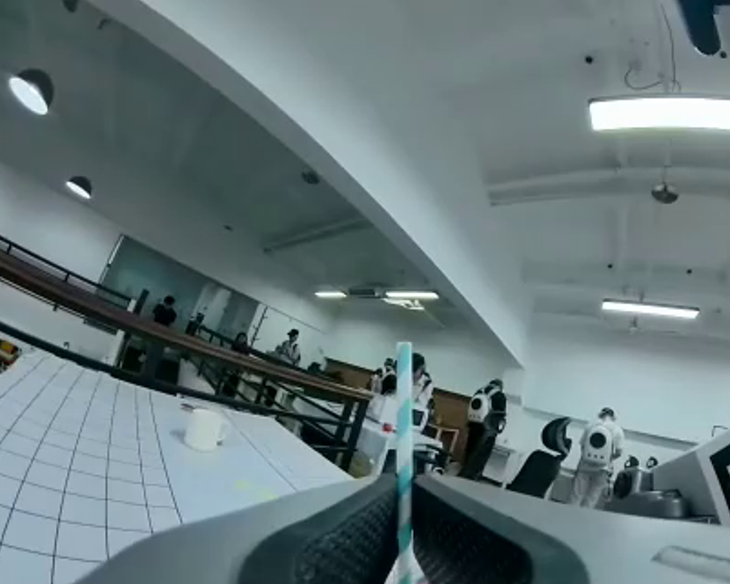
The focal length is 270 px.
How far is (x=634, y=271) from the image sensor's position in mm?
2181

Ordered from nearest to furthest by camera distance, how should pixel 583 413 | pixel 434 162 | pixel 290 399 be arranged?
pixel 434 162
pixel 290 399
pixel 583 413

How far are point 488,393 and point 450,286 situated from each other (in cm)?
157.4

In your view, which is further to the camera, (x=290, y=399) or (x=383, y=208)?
(x=290, y=399)

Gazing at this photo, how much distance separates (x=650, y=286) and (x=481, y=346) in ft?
8.31

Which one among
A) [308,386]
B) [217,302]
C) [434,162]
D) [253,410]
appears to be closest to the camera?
[253,410]

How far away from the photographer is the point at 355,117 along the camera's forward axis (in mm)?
1373

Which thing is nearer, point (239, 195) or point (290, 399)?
point (290, 399)

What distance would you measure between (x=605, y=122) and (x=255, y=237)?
5.47 meters

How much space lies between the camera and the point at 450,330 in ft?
14.69

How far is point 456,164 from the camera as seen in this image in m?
1.98

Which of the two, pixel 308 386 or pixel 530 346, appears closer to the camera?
pixel 308 386

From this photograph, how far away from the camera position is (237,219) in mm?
5002

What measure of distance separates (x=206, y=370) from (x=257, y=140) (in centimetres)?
336.0

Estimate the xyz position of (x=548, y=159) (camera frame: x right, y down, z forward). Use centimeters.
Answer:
(137.0, -108.9, 182.7)

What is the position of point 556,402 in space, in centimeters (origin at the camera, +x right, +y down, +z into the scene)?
(253.9, 140.5, 295.1)

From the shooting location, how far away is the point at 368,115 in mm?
1427

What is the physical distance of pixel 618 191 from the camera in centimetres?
156.9

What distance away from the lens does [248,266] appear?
5.33m

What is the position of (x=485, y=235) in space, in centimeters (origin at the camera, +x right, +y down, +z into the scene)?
(106.2, -53.5, 236.5)

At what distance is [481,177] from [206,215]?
4.58 meters

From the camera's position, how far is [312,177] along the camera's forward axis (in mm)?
2602

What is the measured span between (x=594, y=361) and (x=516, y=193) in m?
2.54
